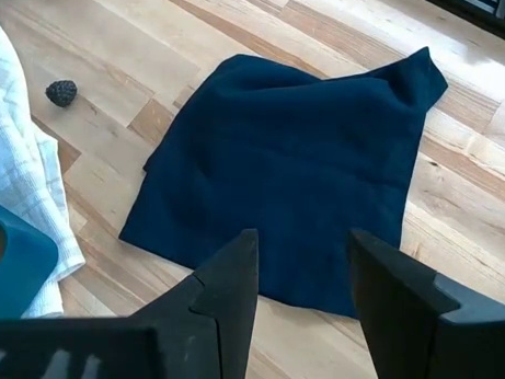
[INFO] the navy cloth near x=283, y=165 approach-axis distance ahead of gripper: 19.7cm
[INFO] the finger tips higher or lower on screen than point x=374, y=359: higher
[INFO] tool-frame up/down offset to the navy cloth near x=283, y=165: down 3.9cm
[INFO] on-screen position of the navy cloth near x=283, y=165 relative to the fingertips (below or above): above
